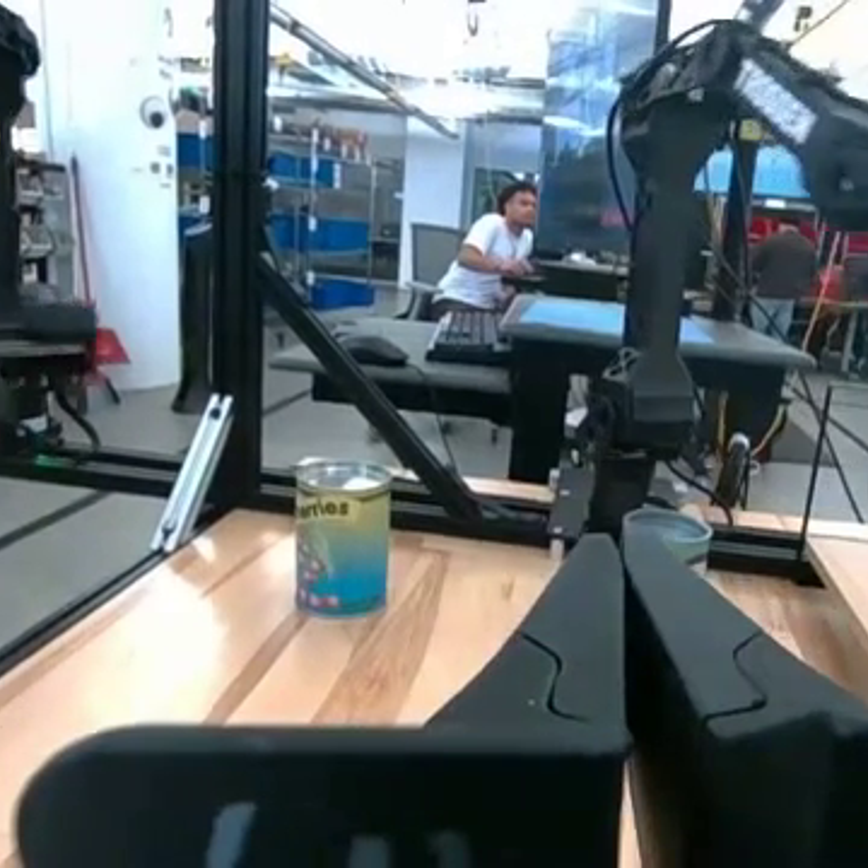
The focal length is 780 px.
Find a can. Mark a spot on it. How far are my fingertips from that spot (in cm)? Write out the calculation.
Where the fingertips would meet: at (610, 570), depth ≈ 10.9 cm
Can: at (341, 485), depth ≈ 55.0 cm
Forward = object depth - fingertip depth = 55.0 - 10.9 = 44.1 cm
Right of the fingertips ≈ -14.8 cm
Down from the fingertips ≈ 1.5 cm
Distance = sqrt(forward^2 + right^2 + down^2) = sqrt(44.1^2 + (-14.8)^2 + 1.5^2) = 46.5 cm
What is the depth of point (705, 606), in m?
0.079
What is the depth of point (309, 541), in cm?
55.7
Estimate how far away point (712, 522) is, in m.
0.782
